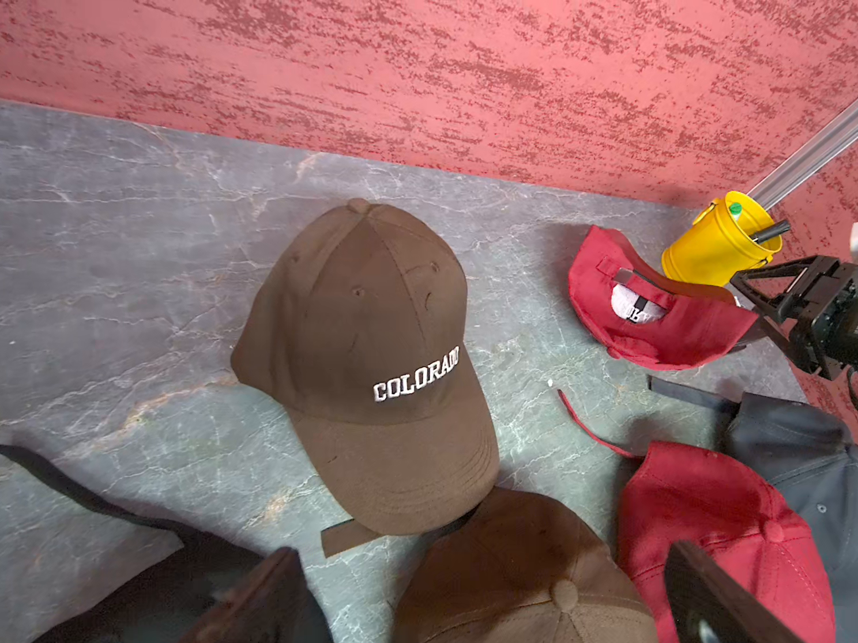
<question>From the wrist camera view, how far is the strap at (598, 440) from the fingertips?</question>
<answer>Around 0.332 metres, I'd say.</answer>
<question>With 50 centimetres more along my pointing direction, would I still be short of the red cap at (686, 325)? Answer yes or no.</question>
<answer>no</answer>
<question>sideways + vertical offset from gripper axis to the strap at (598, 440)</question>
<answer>To line the gripper up with the strap at (598, 440) in its own frame, it should move 0.118 metres right and 0.178 metres down.</answer>
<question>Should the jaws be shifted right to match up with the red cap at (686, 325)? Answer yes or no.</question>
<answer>yes</answer>
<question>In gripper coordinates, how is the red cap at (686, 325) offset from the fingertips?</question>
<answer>Go 0.233 metres right, 0.097 metres down and 0.346 metres forward.</answer>
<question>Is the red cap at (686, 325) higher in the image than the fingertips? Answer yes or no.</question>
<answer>Yes.</answer>
